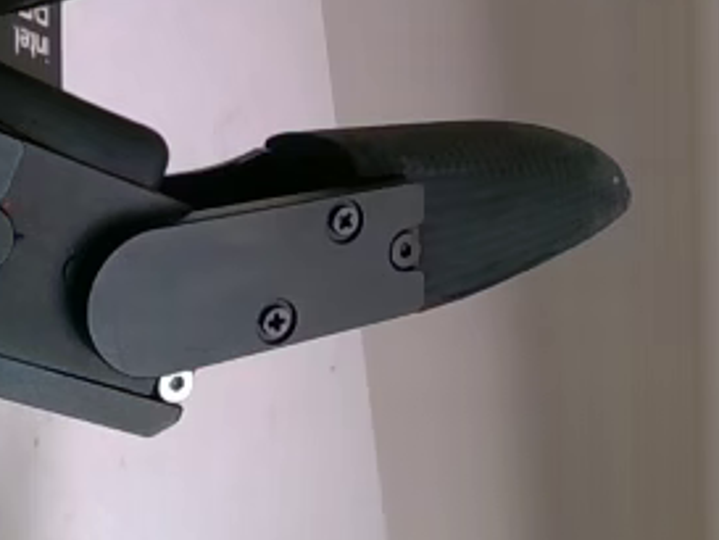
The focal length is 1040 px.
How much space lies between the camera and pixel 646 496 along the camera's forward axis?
55.3 cm

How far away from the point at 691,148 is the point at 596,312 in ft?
0.300

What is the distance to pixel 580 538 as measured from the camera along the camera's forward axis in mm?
574

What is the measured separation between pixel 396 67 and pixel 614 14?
0.324 ft

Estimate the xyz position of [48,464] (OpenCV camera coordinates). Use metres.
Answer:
(-0.072, 0.045, 0.240)

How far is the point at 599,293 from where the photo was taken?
51.0cm

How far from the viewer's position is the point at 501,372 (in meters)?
0.543

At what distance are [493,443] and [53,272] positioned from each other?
1.629 ft

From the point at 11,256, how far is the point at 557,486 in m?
0.512

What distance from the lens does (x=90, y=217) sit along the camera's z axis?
82mm

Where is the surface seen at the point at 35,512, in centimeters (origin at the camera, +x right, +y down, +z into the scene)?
(-7.3, 5.4, 23.3)

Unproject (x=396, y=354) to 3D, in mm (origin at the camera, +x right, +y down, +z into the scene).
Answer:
(17, 42, 553)

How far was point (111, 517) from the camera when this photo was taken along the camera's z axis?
27.1 cm

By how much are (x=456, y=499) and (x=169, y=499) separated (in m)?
0.302

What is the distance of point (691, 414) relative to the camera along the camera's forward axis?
52.6cm

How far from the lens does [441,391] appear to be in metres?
0.556

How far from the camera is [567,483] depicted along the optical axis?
1.844ft
